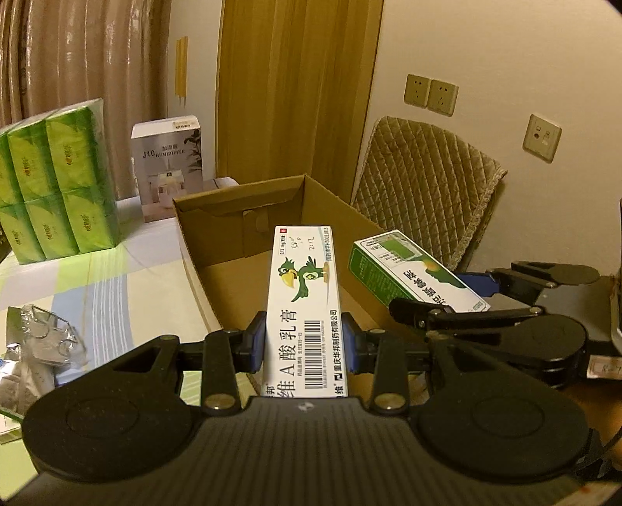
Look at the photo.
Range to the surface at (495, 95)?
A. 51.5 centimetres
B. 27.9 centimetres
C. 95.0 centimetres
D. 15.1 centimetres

A

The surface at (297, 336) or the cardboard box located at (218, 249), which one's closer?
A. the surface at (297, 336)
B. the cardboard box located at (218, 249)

A

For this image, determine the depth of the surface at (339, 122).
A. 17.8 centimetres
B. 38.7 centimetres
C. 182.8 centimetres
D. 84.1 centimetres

D

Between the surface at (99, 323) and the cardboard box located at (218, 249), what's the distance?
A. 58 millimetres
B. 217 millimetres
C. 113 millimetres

B

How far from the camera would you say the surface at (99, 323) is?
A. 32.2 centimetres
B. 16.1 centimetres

A

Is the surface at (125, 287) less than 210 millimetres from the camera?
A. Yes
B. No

B

